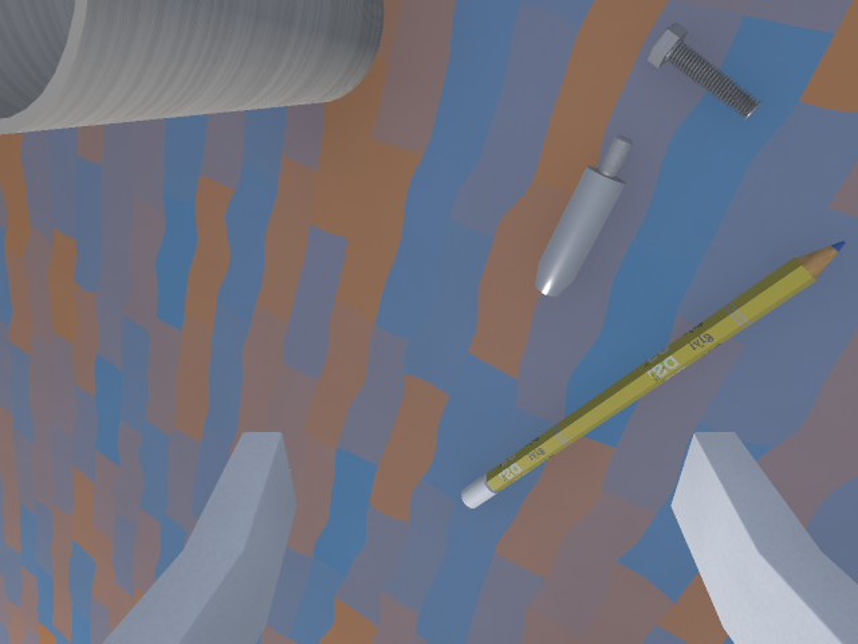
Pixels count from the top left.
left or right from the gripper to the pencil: right
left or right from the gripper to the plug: right
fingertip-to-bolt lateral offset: 6 centimeters to the right
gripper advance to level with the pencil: 5 centimeters
